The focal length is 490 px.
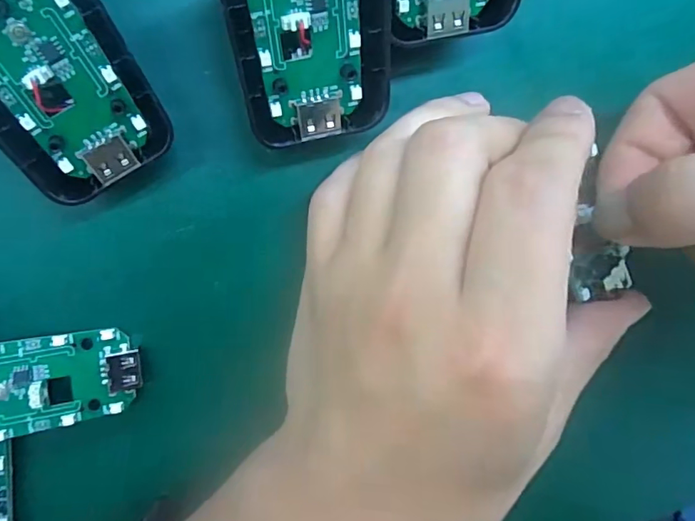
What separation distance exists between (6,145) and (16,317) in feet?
0.22

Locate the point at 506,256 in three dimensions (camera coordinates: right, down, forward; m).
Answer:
(0.035, -0.002, 0.121)

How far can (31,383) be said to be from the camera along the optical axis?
15.5cm

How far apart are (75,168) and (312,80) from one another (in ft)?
0.25

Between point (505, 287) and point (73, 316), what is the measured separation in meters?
0.14

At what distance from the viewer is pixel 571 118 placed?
14.2cm

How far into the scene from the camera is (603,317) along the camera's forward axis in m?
0.18

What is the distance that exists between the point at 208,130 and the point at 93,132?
3.9 centimetres

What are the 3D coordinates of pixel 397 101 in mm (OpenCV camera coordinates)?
(16, -54, 166)

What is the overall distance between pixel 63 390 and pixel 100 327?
2.4cm

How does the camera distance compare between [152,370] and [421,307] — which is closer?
[421,307]

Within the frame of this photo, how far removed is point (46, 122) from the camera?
123mm

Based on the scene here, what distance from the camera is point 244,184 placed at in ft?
0.54

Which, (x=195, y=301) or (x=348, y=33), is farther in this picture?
(x=195, y=301)

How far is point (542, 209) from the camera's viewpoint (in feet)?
0.40

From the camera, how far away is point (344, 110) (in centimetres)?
15.1

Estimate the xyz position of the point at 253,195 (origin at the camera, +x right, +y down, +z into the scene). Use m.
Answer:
(-0.033, -0.023, 0.167)

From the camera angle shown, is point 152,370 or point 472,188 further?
point 152,370

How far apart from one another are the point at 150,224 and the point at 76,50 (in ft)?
0.20

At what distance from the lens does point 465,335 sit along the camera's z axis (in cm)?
12.2

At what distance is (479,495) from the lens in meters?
0.14
